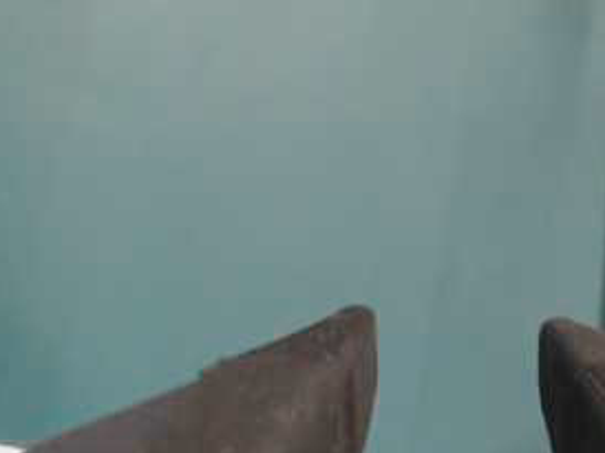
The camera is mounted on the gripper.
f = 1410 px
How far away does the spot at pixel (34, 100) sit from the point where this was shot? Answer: The spot at pixel (34, 100) sits about 30.7 cm away.
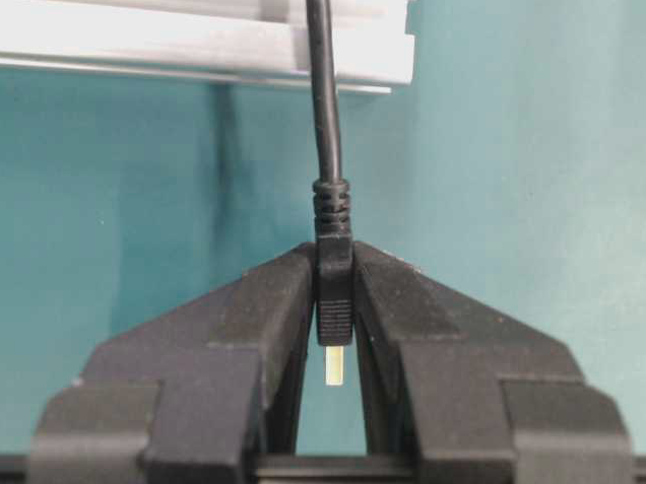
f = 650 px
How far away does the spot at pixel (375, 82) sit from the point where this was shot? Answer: The spot at pixel (375, 82) sits about 15.0 cm away.
